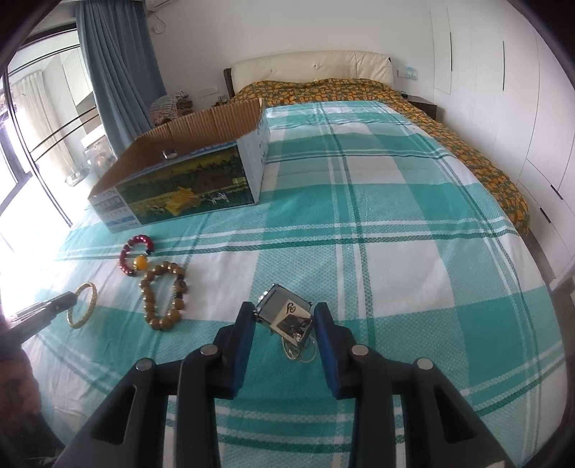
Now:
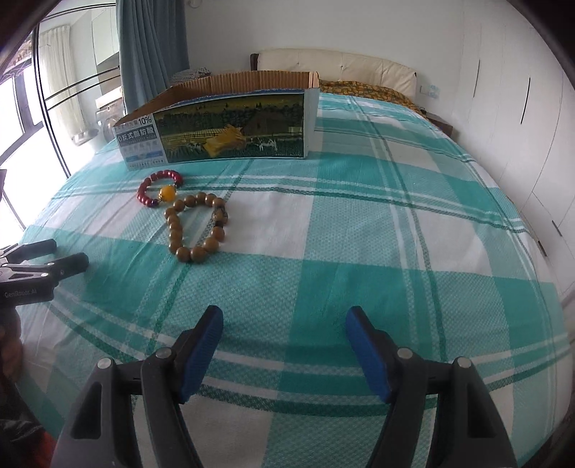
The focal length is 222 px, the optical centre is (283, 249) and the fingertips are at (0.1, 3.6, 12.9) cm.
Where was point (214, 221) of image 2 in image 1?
[175, 292]
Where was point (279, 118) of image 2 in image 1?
[221, 173]
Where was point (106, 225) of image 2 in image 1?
[100, 294]
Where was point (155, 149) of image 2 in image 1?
[127, 215]
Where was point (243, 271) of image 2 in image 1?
[199, 336]
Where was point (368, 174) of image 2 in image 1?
[318, 210]
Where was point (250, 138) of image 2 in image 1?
[202, 195]
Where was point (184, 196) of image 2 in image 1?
[153, 265]
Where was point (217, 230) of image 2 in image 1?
[178, 301]
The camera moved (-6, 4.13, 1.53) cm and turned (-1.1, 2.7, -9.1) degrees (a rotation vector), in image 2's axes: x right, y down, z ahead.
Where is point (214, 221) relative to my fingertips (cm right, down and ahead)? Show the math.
Match in image 1: (175, 292)
Lens distortion: too large to triangulate
Depth by eye ≈ 16.5 cm
Right of the camera ≈ -5.3 cm
Down from the camera ≈ -2.2 cm
Offset = (right, down, depth) − fingertips = (-5.3, -2.2, 16.5) − (0.1, 3.6, 12.9) = (-5.4, -5.8, 3.6) cm
Is that point where the fingertips would close? no
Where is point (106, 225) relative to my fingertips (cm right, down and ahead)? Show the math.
Match in image 1: (100, 294)
Lens distortion: too large to triangulate
Depth by eye ≈ 18.4 cm
Right of the camera ≈ -19.4 cm
Down from the camera ≈ -2.6 cm
Offset = (right, down, depth) − fingertips = (-19.4, -2.6, 18.4) − (0.1, 3.6, 12.9) = (-19.5, -6.2, 5.5) cm
Is that point where the fingertips would close? no
